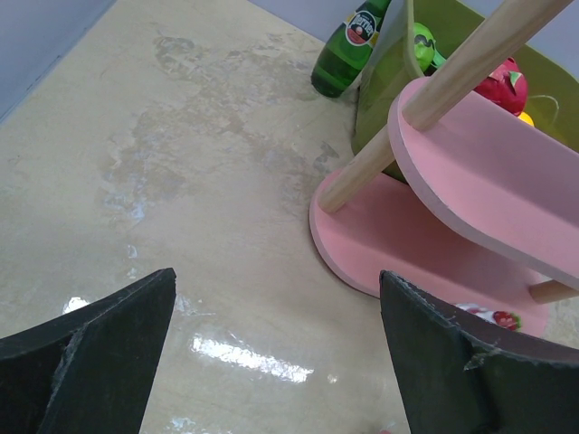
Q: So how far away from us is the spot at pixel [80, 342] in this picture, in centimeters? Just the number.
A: 8.2
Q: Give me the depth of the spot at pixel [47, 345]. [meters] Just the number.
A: 0.074
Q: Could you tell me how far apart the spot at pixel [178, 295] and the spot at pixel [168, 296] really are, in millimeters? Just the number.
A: 224
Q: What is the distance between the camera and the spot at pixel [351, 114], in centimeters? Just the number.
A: 57.9
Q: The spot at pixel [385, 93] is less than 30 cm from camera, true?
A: no
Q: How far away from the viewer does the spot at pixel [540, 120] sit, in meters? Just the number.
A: 0.640
